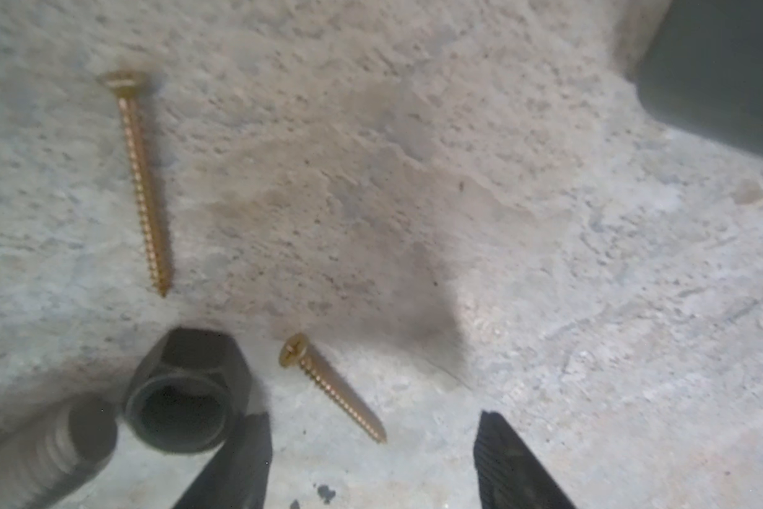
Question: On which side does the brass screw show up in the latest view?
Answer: left

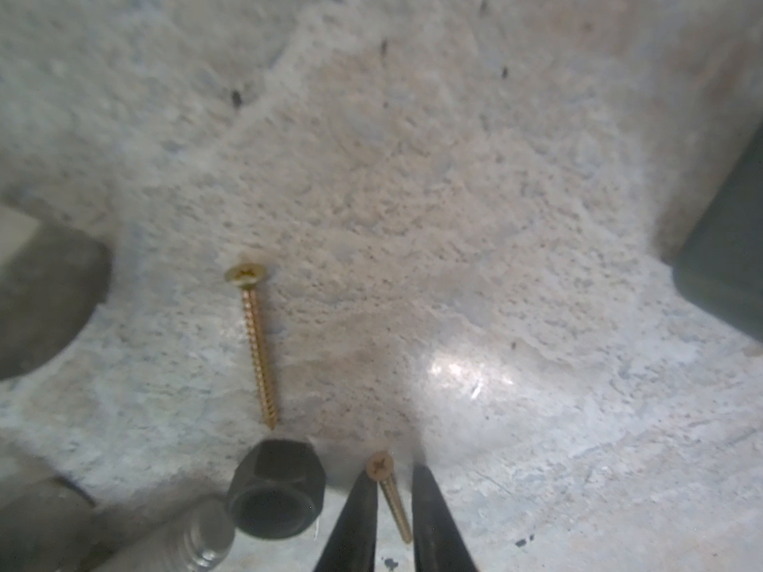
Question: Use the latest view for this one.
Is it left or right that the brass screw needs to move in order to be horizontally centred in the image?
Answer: right

